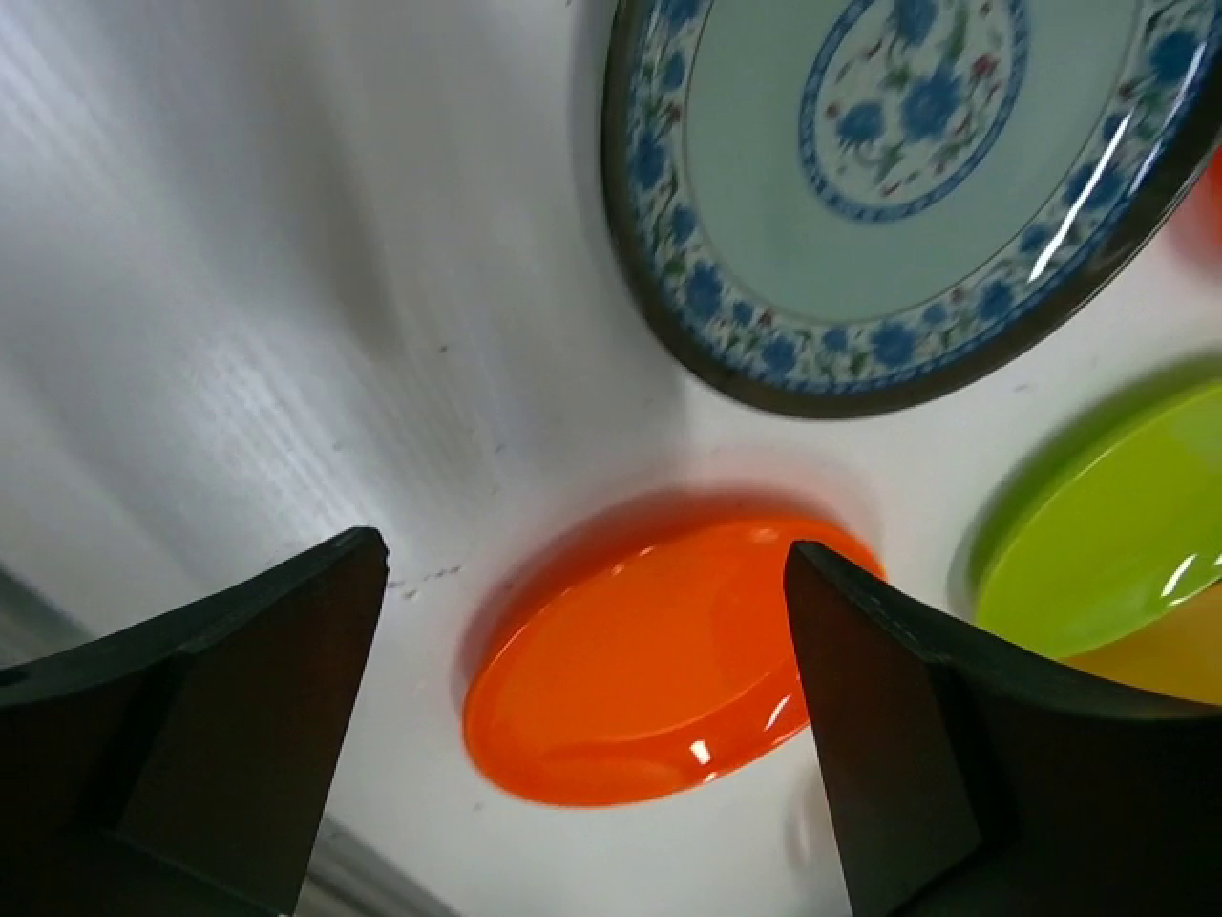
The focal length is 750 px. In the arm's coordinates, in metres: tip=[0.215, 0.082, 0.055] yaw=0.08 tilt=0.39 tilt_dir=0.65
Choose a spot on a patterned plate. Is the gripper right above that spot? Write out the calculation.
Patterned plate: pixel (898, 172)
Spot straight below the gripper: (524, 416)
Gap right in the image ≈ 0.088 m
Gap up in the image ≈ 0.052 m
Image right, in the arm's axes = (cos(yaw), sin(yaw)) = (cos(0.08), sin(0.08)) = (0.997, 0.080)
Image up, in the arm's axes = (-sin(yaw), cos(yaw)) = (-0.080, 0.997)
Move = gap right · image right + gap up · image up = 0.088 · (0.997, 0.080) + 0.052 · (-0.080, 0.997) = (0.084, 0.059) m
New position = tip + move = (0.215, 0.082) + (0.084, 0.059) = (0.299, 0.141) m
Length of the move = √(0.084² + 0.059²) = 0.103 m
Lined up (within 0.02 m)? 0.103 ≥ 0.02, so no
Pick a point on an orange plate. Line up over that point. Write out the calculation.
Orange plate: pixel (650, 652)
Spot straight below the gripper: (524, 416)
Gap right in the image ≈ 0.036 m
Gap up in the image ≈ -0.104 m
Image right, in the arm's axes = (cos(yaw), sin(yaw)) = (cos(0.08), sin(0.08)) = (0.997, 0.080)
Image up, in the arm's axes = (-sin(yaw), cos(yaw)) = (-0.080, 0.997)
Move = gap right · image right + gap up · image up = 0.036 · (0.997, 0.080) + (-0.104) · (-0.080, 0.997) = (0.044, -0.101) m
New position = tip + move = (0.215, 0.082) + (0.044, -0.101) = (0.259, -0.019) m
Length of the move = √(0.044² + (-0.101)²) = 0.110 m
Lined up before moving (within 0.02 m)? 0.110 ≥ 0.02, so no
